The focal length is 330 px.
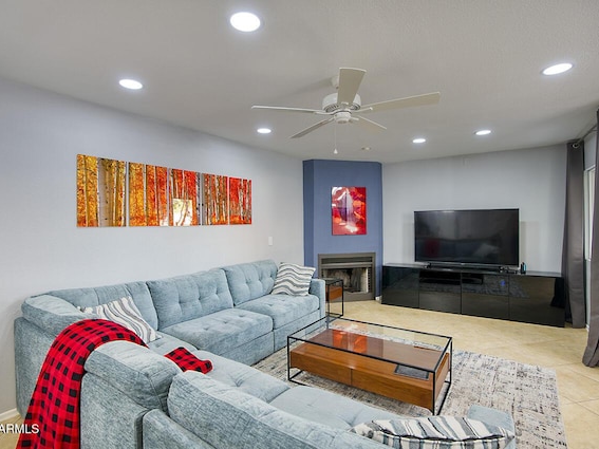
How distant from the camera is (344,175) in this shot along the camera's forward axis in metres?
5.67

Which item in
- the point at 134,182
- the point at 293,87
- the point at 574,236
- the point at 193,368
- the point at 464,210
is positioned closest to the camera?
the point at 193,368

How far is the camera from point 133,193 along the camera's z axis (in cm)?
313

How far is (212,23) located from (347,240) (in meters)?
4.38

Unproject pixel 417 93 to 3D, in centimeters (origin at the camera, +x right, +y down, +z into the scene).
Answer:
(96, -106, 263)

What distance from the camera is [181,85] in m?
2.47

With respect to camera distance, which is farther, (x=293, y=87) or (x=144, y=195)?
(x=144, y=195)

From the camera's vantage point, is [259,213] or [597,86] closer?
[597,86]

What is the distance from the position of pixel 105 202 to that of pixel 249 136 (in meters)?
1.80

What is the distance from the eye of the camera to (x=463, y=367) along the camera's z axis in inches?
120

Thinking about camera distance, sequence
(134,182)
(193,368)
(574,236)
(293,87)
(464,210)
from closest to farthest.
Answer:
(193,368), (293,87), (134,182), (574,236), (464,210)

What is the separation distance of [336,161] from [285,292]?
101 inches

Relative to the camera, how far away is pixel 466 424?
36.9 inches

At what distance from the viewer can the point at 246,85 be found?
8.09 ft

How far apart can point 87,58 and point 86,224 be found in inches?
53.2

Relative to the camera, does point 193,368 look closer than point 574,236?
Yes

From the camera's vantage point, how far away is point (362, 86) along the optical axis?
248 centimetres

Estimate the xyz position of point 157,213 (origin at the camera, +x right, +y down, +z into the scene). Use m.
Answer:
(-1.44, -0.11, 3.33)

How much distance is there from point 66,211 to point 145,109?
1.12m

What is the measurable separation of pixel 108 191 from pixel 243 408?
8.54ft

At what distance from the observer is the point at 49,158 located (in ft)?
8.42

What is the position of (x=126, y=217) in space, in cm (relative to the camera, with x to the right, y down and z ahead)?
(-162, -7, 306)

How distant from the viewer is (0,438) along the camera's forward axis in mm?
2131
